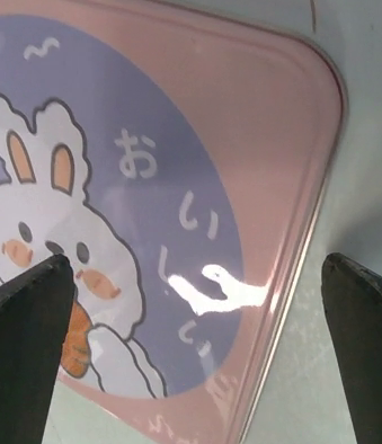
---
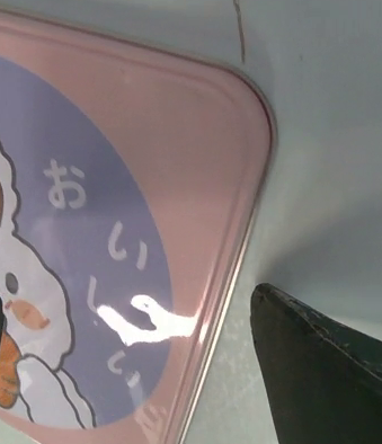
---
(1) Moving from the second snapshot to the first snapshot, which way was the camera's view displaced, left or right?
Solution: Left
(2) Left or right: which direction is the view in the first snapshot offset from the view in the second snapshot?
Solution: Left
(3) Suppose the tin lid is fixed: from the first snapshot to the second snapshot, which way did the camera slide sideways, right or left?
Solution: Right
